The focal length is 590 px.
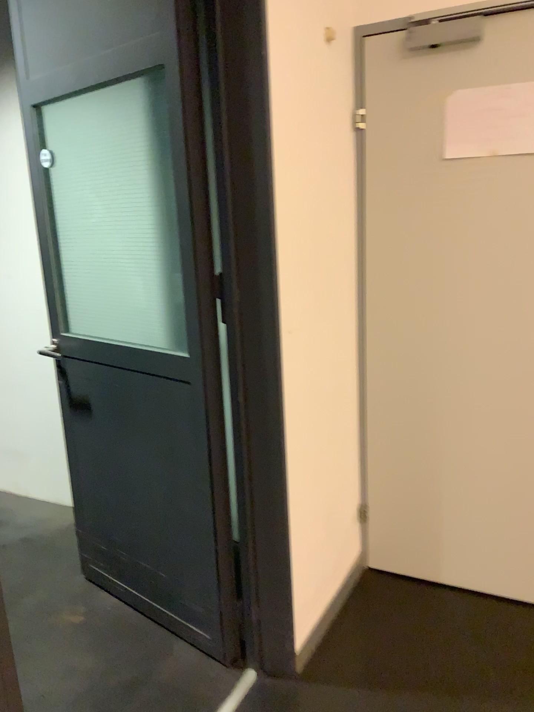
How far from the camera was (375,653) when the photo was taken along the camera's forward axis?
196 centimetres

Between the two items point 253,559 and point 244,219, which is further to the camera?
point 253,559

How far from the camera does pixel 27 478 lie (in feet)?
10.6

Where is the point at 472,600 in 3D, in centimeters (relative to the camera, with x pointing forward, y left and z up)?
(222, -77, -92)

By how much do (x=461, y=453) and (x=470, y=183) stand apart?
96cm

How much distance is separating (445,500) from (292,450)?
750 millimetres

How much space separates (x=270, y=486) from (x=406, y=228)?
1.02 meters

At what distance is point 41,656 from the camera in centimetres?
203

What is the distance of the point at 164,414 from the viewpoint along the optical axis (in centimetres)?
189

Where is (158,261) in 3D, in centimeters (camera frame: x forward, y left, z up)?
(175, 32, 27)

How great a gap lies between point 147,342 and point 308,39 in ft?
3.42

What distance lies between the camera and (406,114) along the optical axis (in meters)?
2.00

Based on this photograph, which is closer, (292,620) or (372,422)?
(292,620)

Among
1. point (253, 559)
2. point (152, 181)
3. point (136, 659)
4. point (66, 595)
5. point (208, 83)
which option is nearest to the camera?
point (208, 83)

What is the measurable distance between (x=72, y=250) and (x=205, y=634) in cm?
139

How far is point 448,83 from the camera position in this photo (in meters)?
1.92

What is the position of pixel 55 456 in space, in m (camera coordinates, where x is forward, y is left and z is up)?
(3.13, 1.12, -0.54)

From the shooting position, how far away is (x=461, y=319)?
2.08 meters

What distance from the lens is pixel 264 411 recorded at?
170 centimetres

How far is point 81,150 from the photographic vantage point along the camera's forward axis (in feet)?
6.29

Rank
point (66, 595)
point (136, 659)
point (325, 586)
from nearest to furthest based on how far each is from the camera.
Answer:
1. point (136, 659)
2. point (325, 586)
3. point (66, 595)

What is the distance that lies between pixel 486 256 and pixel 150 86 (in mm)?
1191

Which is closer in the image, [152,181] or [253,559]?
[152,181]
